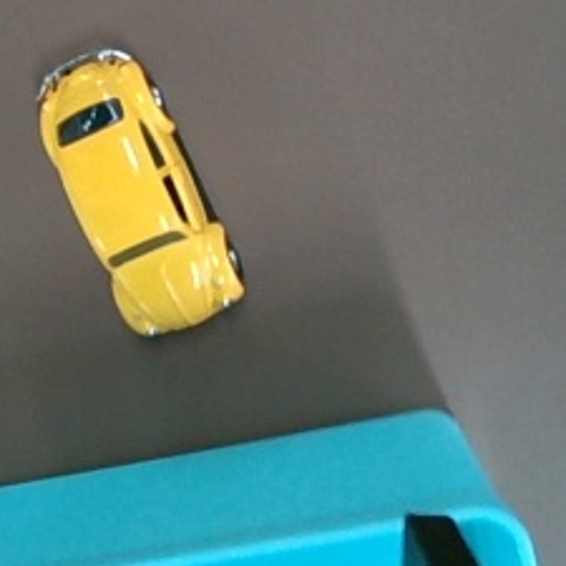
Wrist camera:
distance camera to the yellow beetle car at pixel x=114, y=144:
34.8 cm
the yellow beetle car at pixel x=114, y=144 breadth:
4.6 cm
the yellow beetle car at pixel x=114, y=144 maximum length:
10.8 cm
